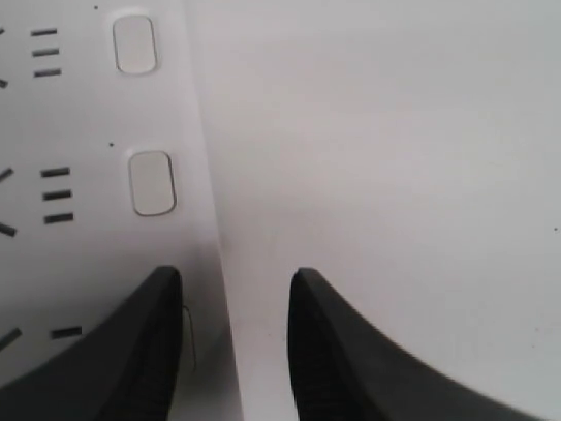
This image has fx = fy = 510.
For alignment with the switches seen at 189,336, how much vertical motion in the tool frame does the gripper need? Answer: down: 1.0 centimeters
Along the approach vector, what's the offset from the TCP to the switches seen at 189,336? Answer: 1.1 centimeters
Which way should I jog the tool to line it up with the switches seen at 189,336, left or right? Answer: left
